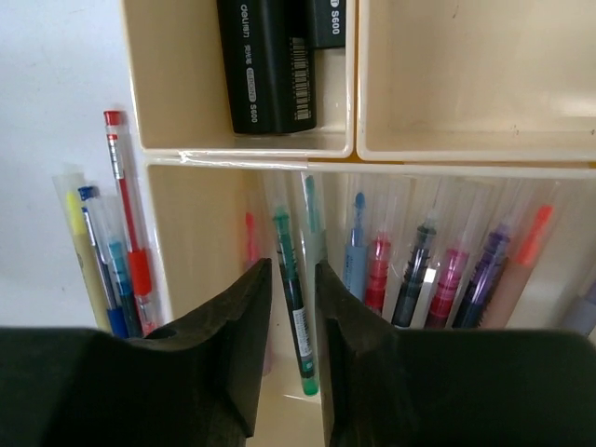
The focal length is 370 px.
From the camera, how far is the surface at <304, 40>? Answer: 148 millimeters
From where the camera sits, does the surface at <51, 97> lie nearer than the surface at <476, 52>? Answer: Nope
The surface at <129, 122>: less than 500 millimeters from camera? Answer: Yep
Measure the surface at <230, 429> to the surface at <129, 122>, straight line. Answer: 180 millimeters
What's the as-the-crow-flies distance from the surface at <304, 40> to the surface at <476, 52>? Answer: 69 millimeters
